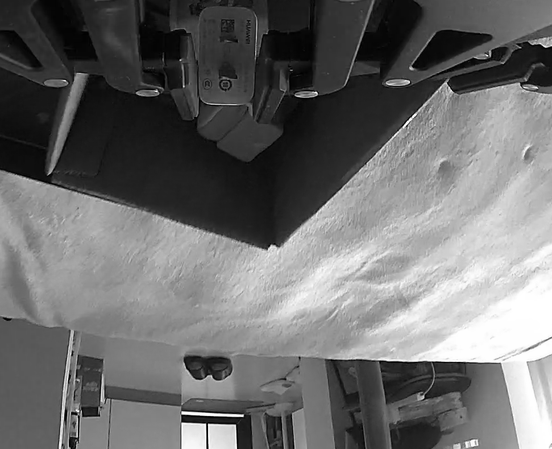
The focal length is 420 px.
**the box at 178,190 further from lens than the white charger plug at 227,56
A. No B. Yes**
B.

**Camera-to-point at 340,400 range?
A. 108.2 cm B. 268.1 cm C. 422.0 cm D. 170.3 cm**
D.

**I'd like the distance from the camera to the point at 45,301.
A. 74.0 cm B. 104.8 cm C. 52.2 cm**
C.

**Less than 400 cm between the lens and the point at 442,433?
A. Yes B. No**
A.

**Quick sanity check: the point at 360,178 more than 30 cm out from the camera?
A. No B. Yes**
B.

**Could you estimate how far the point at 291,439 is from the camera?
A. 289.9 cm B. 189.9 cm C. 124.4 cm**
A.

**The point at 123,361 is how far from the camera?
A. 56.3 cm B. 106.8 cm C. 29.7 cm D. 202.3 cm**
D.

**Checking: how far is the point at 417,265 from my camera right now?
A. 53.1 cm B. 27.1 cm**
A.

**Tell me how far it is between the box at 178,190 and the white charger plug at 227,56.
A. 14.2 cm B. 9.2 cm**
A.

